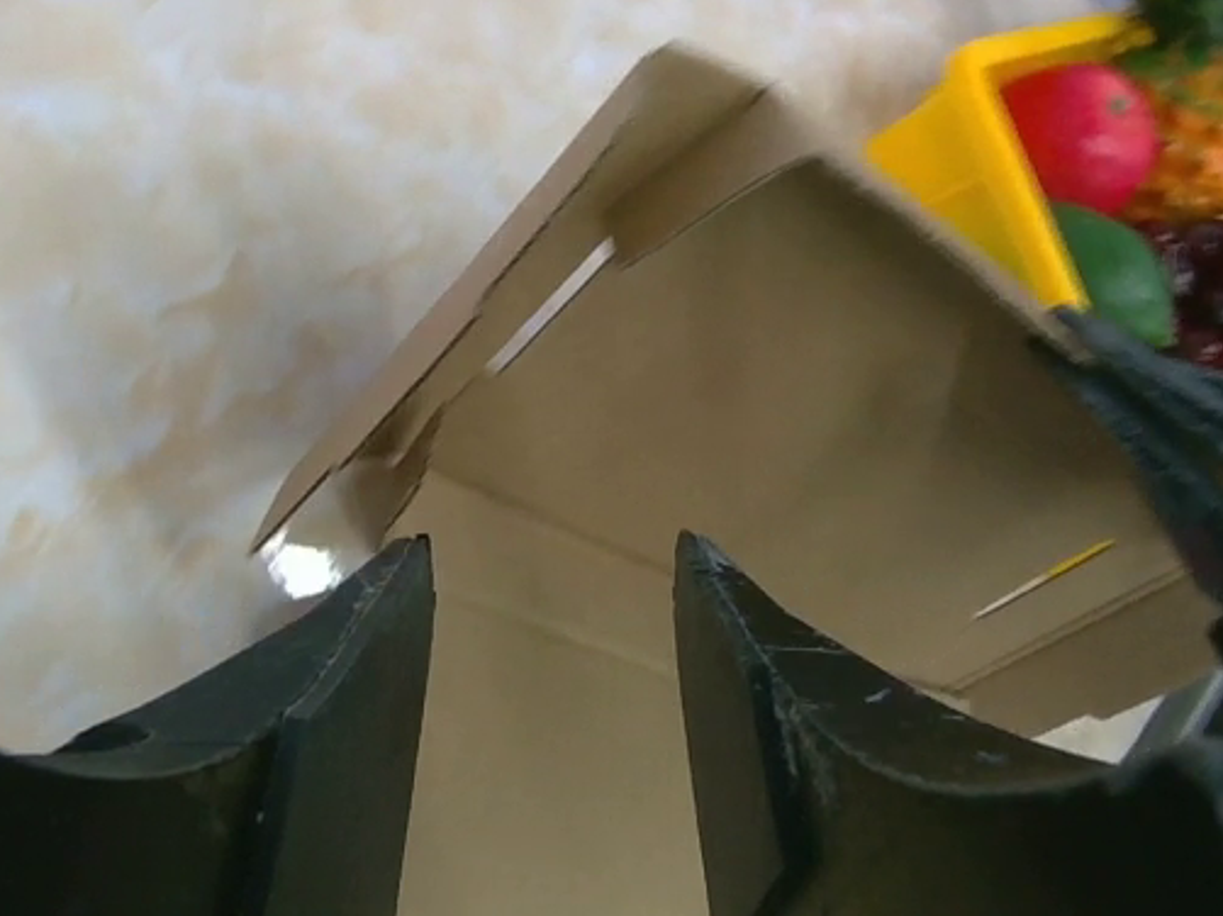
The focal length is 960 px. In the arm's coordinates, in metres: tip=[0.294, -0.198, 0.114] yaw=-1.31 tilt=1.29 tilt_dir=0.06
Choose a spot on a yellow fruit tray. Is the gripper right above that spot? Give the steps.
Yellow fruit tray: at (951, 154)
Where the gripper would land: (318, 639)
Offset right in the picture ≈ 0.228 m
Offset up in the picture ≈ 0.204 m
Picture right, in the arm's axes = (cos(yaw), sin(yaw)) = (cos(-1.31), sin(-1.31)) = (0.258, -0.966)
Picture up, in the arm's axes = (-sin(yaw), cos(yaw)) = (0.966, 0.258)
Move = offset right * picture right + offset up * picture up = 0.228 * (0.258, -0.966) + 0.204 * (0.966, 0.258) = (0.256, -0.168) m
Target = tip + move = (0.294, -0.198) + (0.256, -0.168) = (0.550, -0.366) m
Distance to move = sqrt(0.256^2 + (-0.168)^2) = 0.306 m
Lined up (within 0.02 m)? 0.306 >= 0.02, so no
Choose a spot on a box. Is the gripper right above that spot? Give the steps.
Box: at (717, 337)
Where the gripper would land: (318, 639)
Offset right in the picture ≈ 0.062 m
Offset up in the picture ≈ 0.064 m
Picture right, in the arm's axes = (cos(yaw), sin(yaw)) = (cos(-1.31), sin(-1.31)) = (0.258, -0.966)
Picture up, in the arm's axes = (-sin(yaw), cos(yaw)) = (0.966, 0.258)
Move = offset right * picture right + offset up * picture up = 0.062 * (0.258, -0.966) + 0.064 * (0.966, 0.258) = (0.078, -0.043) m
Target = tip + move = (0.294, -0.198) + (0.078, -0.043) = (0.372, -0.241) m
Distance to move = sqrt(0.078^2 + (-0.043)^2) = 0.089 m
Lined up (within 0.02 m)? 0.089 >= 0.02, so no
